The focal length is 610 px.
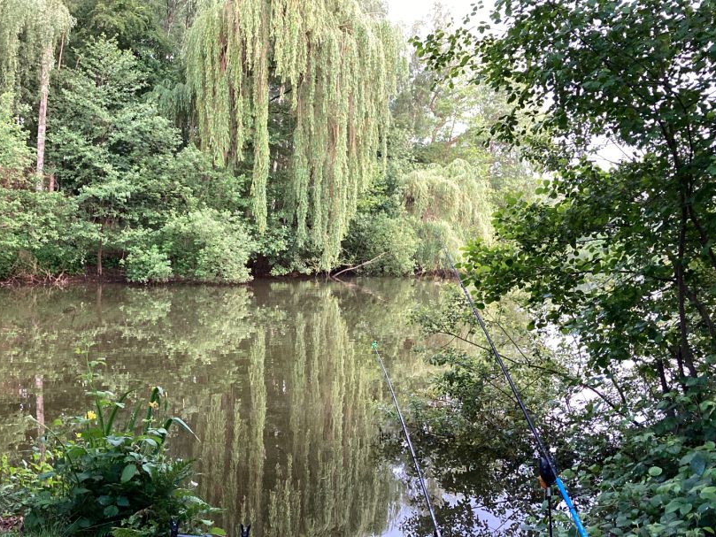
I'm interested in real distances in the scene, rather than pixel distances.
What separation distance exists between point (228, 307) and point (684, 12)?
10217 millimetres

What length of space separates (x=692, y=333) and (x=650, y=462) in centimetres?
102

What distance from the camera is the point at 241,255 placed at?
15647mm

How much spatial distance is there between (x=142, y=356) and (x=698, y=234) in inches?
246

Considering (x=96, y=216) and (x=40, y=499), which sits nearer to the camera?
(x=40, y=499)

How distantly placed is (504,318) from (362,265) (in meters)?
12.6

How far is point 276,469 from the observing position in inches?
167

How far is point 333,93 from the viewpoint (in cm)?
1438

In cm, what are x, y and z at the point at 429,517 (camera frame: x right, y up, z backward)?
(42, -148, -367)

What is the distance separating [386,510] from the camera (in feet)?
12.4

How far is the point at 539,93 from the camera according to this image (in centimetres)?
319

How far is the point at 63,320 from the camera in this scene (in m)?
9.64

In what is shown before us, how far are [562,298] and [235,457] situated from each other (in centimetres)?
254

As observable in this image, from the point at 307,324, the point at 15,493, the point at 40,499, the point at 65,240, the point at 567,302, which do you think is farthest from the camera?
the point at 65,240

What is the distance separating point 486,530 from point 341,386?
3.12 meters

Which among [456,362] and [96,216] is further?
[96,216]

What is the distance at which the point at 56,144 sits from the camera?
16.2 meters

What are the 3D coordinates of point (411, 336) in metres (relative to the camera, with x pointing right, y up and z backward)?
(0.79, -1.01, -9.16)

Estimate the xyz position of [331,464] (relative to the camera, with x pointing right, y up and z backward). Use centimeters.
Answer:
(-19, -141, -439)

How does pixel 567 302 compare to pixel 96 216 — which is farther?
pixel 96 216

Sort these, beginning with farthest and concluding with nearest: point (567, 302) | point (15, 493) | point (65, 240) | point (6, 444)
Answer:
point (65, 240), point (6, 444), point (567, 302), point (15, 493)

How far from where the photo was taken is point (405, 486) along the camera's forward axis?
4.10 m

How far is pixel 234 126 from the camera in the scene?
606 inches
